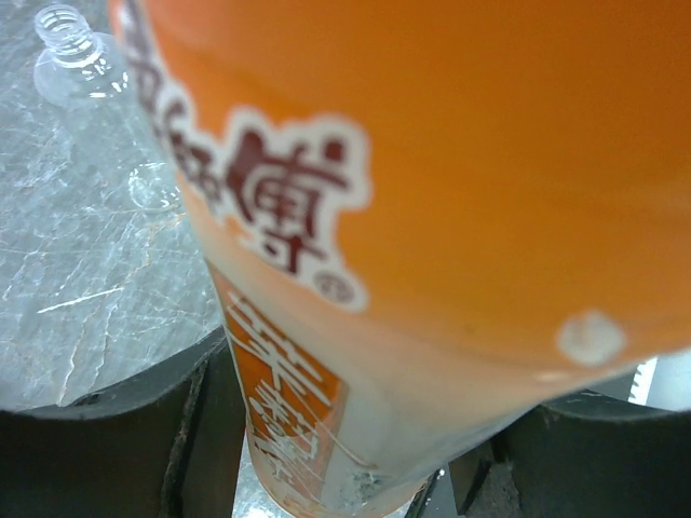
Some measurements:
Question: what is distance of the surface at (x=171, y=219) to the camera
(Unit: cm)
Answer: 39.0 cm from the camera.

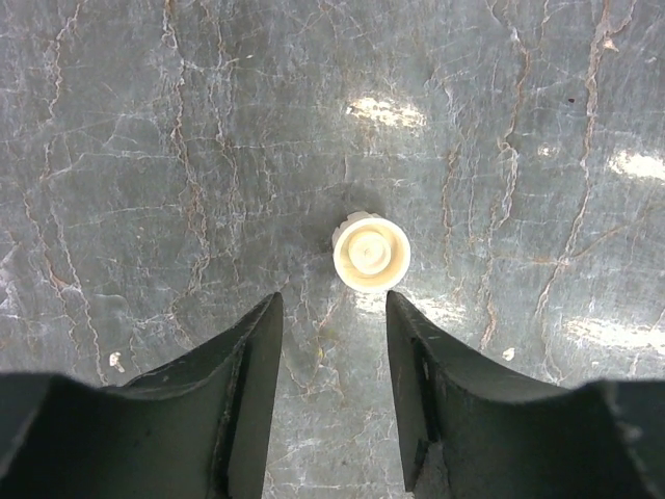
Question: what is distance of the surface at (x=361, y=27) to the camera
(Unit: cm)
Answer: 17.4 cm from the camera.

